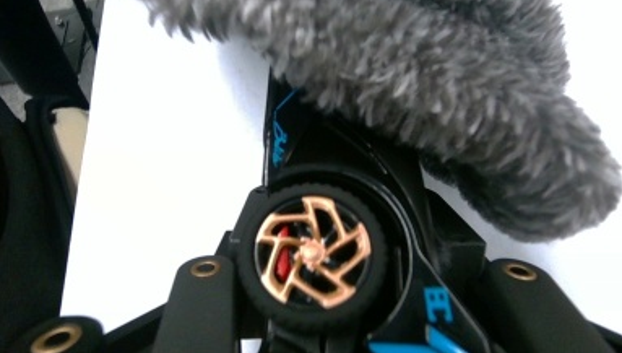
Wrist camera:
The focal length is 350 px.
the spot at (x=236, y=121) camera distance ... 14.7 cm
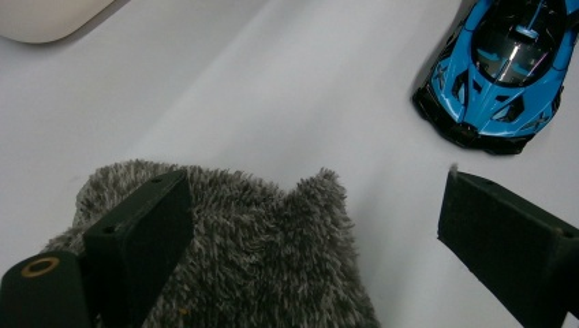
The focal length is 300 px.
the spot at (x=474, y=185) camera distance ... 6.8 cm
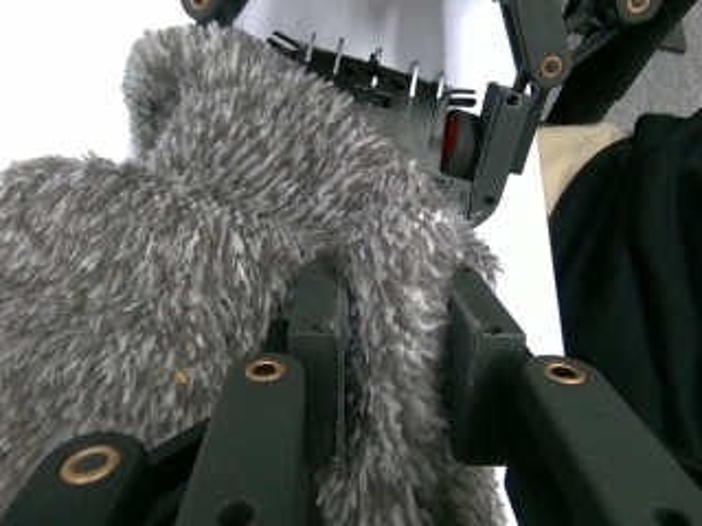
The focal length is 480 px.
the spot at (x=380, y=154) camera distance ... 9.3 cm
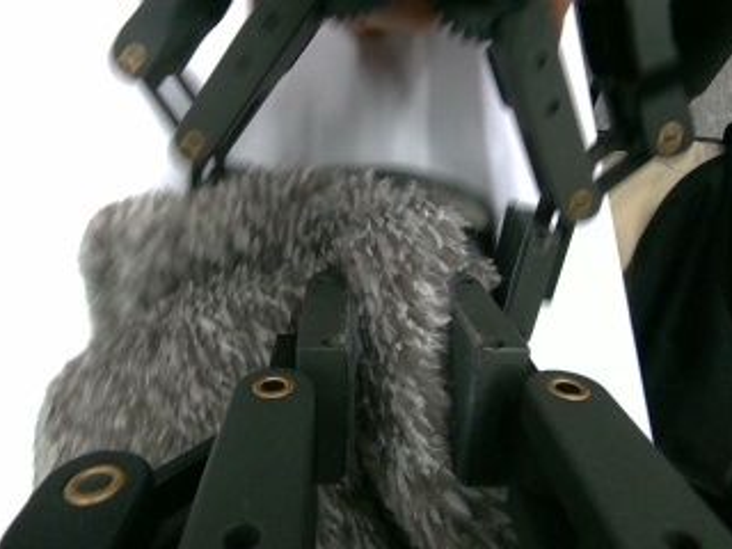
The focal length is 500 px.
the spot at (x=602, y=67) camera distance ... 11.9 cm
